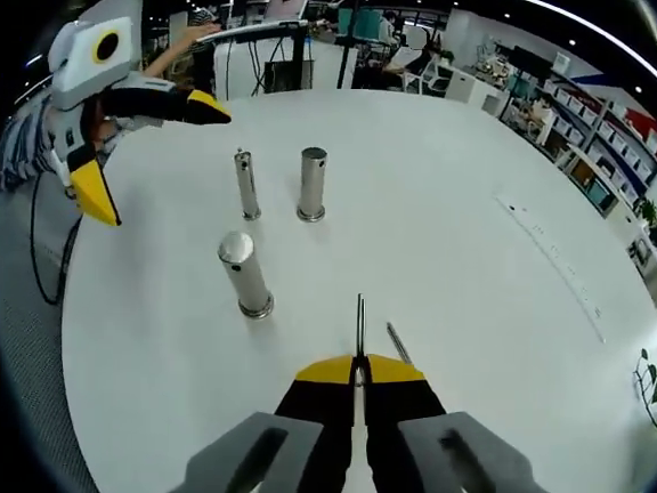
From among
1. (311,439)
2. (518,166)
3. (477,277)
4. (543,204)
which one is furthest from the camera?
(518,166)

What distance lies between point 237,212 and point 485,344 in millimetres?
253

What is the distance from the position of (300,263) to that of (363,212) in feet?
0.281

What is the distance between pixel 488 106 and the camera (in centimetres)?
243.4

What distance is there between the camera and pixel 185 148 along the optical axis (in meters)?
0.292

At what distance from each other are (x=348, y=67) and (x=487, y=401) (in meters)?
2.225

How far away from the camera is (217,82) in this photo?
4.545ft

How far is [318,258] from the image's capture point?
198 mm

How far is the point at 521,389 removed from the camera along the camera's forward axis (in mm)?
129

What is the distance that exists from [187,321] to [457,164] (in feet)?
1.343

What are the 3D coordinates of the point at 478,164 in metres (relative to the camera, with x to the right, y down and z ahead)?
(0.266, -0.149, 0.354)

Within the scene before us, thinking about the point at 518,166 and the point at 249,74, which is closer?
the point at 518,166

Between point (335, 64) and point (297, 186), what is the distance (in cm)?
194.8

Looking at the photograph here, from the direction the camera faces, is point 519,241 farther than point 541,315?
Yes

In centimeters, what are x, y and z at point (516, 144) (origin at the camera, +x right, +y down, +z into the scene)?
(56.9, -32.1, 52.5)

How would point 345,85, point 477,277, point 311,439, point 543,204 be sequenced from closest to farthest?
point 311,439, point 477,277, point 543,204, point 345,85

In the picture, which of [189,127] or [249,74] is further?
[249,74]

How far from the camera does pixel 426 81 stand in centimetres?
251.6

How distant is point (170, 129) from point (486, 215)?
1.755ft

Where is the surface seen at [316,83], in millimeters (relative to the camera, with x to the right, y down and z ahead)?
(-124, -1360, 1689)

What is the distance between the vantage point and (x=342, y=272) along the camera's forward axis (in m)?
0.191

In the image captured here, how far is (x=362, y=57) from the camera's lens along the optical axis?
1.761m

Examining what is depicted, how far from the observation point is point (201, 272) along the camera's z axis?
17.8 cm
